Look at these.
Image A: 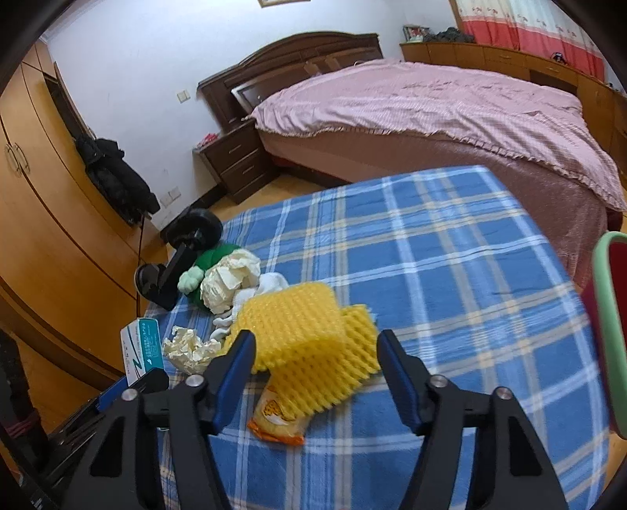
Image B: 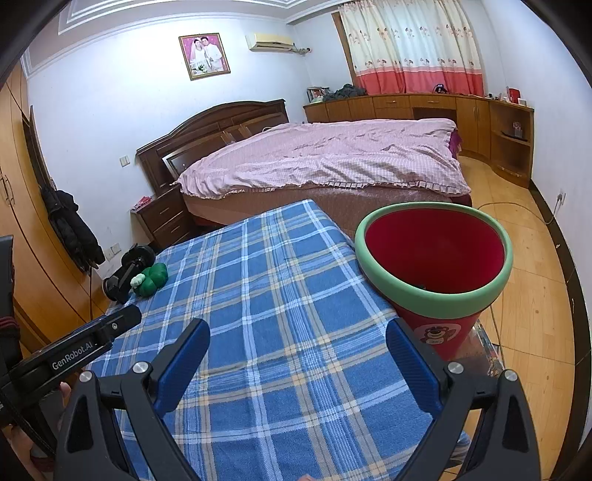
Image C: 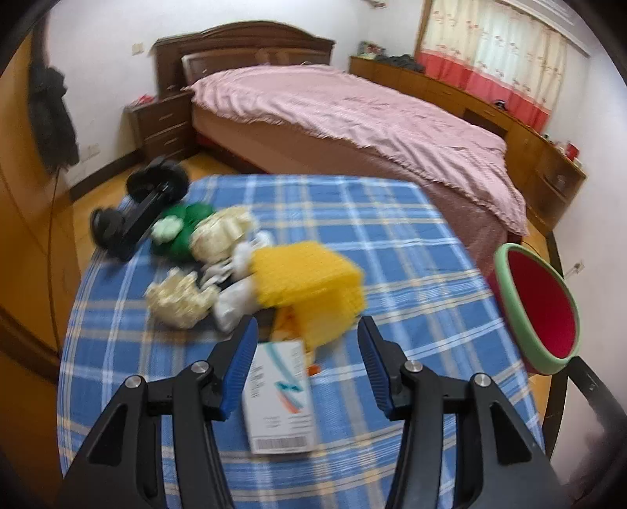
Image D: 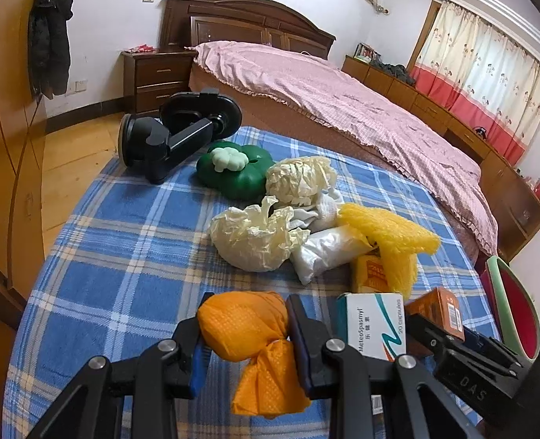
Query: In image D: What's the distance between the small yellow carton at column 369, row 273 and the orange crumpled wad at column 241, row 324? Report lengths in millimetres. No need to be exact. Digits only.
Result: 150
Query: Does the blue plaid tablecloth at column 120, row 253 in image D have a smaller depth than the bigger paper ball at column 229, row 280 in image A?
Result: Yep
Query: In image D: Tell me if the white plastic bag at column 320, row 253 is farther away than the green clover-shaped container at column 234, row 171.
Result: Nope
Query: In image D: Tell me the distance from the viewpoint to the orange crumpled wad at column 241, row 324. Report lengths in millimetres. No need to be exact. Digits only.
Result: 83
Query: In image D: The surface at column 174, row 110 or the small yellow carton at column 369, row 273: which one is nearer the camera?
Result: small yellow carton at column 369, row 273
